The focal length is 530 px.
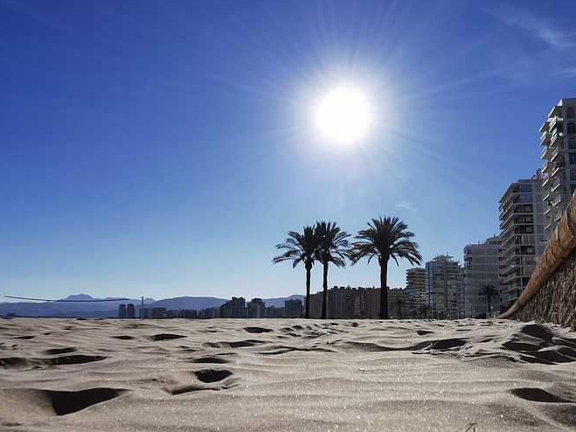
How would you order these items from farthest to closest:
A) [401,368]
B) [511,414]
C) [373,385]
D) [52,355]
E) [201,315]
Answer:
[201,315] > [52,355] > [401,368] > [373,385] > [511,414]

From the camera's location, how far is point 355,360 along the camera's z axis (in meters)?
2.80

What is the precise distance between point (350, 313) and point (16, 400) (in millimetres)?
43864

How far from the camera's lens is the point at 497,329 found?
4.60 meters

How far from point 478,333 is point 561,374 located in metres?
2.18

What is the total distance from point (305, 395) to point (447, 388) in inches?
20.8

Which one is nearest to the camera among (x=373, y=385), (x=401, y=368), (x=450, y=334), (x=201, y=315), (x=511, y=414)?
(x=511, y=414)

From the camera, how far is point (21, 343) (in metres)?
3.79

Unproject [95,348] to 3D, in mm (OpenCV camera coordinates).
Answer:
(-1310, 909, 3561)

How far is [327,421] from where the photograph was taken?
146 cm

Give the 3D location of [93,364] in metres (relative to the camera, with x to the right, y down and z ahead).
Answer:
(-1.05, 0.80, 2.80)

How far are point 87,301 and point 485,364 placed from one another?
1744 cm

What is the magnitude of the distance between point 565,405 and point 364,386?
707 millimetres

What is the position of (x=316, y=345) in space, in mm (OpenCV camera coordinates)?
(208, 933, 3723)

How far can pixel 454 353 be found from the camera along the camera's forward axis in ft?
9.75

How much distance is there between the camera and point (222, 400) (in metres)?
1.81

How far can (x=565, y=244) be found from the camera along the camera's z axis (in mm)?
4786

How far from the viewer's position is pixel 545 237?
64546mm

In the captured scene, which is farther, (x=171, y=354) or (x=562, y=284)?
(x=562, y=284)

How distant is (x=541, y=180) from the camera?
228 feet

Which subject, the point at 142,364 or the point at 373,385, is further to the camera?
the point at 142,364

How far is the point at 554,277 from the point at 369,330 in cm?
200

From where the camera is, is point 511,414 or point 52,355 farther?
point 52,355
